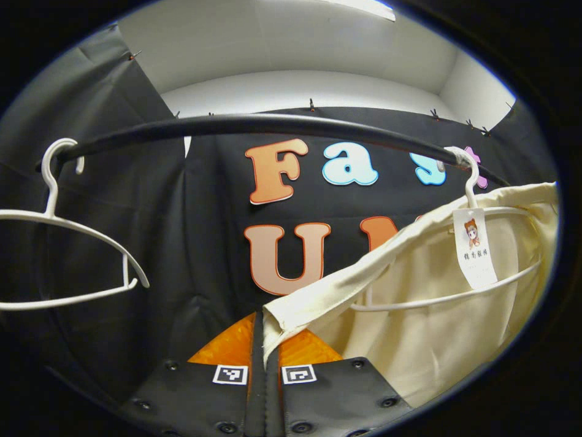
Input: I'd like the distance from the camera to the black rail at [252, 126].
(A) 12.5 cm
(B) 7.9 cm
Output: (A)
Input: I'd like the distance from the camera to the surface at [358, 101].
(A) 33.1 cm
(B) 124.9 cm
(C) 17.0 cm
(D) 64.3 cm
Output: (B)
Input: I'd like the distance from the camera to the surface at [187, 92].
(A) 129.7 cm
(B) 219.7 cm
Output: (A)
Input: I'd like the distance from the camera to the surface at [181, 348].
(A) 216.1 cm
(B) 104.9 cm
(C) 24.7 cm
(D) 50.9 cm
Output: (D)
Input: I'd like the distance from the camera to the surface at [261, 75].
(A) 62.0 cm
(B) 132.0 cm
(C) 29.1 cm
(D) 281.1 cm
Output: (B)
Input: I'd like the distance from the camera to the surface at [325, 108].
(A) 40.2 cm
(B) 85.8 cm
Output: (B)
